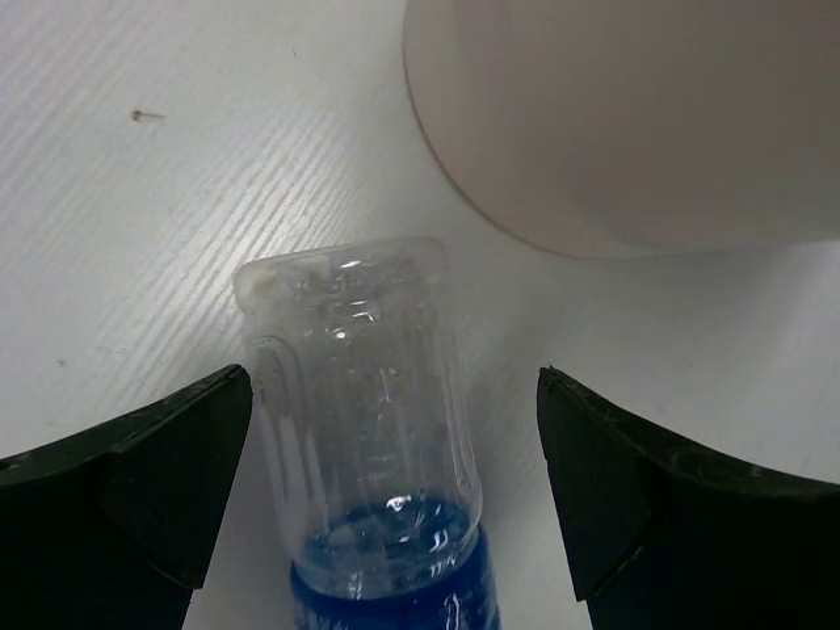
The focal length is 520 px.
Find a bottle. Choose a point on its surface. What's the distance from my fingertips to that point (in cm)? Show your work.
Where the fingertips would meet: at (391, 378), depth ~ 14.9 cm
Bottle: at (361, 407), depth ~ 18.7 cm
Forward = object depth - fingertip depth = 18.7 - 14.9 = 3.8 cm
Right of the fingertips ~ -1.2 cm
Down from the fingertips ~ 1.5 cm
Total distance = sqrt(forward**2 + right**2 + down**2) = sqrt(3.8**2 + (-1.2)**2 + 1.5**2) = 4.3 cm
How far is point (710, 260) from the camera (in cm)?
22.8
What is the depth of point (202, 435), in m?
0.116
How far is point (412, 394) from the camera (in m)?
0.196
